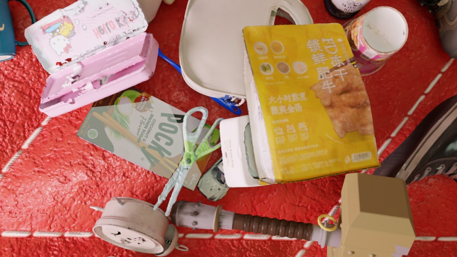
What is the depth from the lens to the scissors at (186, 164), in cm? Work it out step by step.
Edges: (204, 107), (169, 215)
Actual size parallel to the image plane ≈ 16.8 cm
Size in the image = √((204 - 169)² + (215 - 107)²) = 114 px
Focal length ≈ 450 px
Depth = focal length × actual size / size in the image = 450 × 16.8 / 114 = 66.3 cm
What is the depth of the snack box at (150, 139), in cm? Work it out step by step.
Edges: (92, 105), (207, 160)
Actual size parallel to the image plane ≈ 19.2 cm
Size in the image = √((207 - 92)² + (160 - 105)²) = 127 px
Depth = focal length × actual size / size in the image = 450 × 19.2 / 127 = 68.0 cm
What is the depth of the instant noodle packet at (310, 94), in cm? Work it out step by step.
Edges: (298, 25), (319, 177)
Actual size parallel to the image plane ≈ 21.8 cm
Size in the image = √((319 - 298)² + (177 - 25)²) = 153 px
Depth = focal length × actual size / size in the image = 450 × 21.8 / 153 = 64.1 cm
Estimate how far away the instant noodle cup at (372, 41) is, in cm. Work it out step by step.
Edges: (352, 51), (407, 23)
Actual size parallel to the image plane ≈ 9.5 cm
Size in the image = √((407 - 352)² + (51 - 23)²) = 62 px
Depth = focal length × actual size / size in the image = 450 × 9.5 / 62 = 69.0 cm
